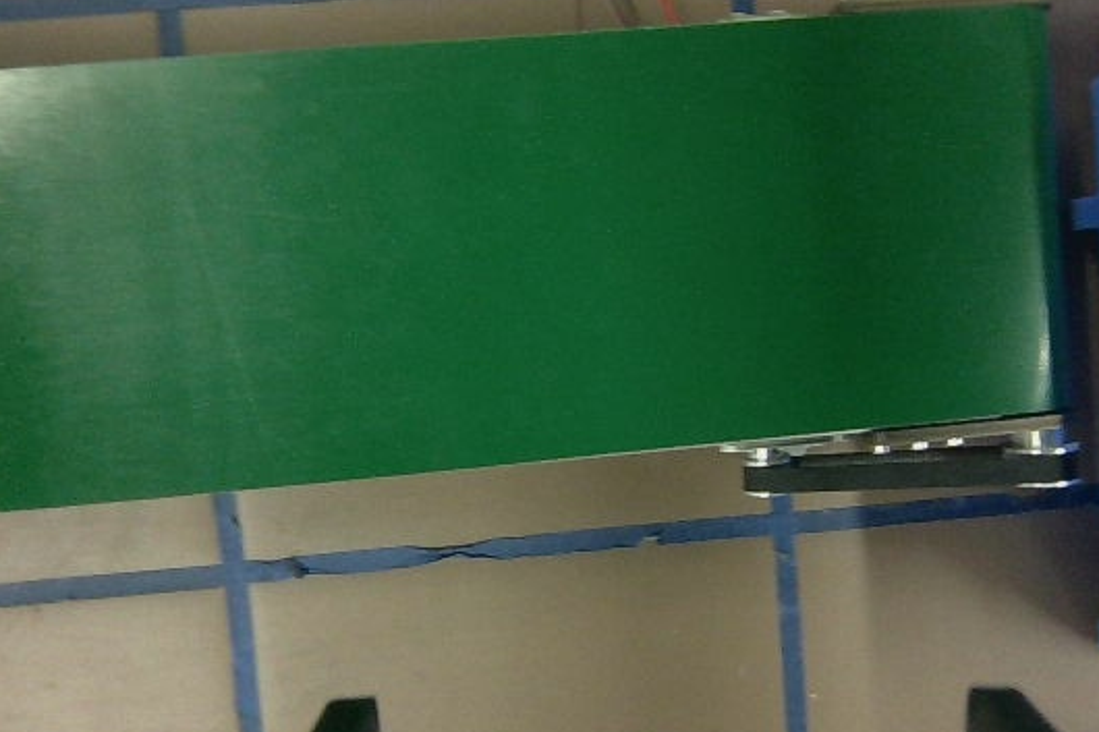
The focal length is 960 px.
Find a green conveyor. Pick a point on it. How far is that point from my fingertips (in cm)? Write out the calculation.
Where the fingertips would meet: pixel (666, 712), depth ≈ 16.0 cm
Green conveyor: pixel (312, 266), depth ≈ 33.6 cm
Ahead = object depth − fingertip depth = 33.6 − 16.0 = 17.6 cm
Right of the fingertips ≈ -11.0 cm
Down from the fingertips ≈ -9.2 cm
Total distance = √(ahead² + right² + down²) = √(17.6² + (-11.0)² + (-9.2)²) = 22.7 cm
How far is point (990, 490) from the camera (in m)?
0.44
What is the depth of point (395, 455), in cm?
34.1
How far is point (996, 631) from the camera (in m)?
0.44
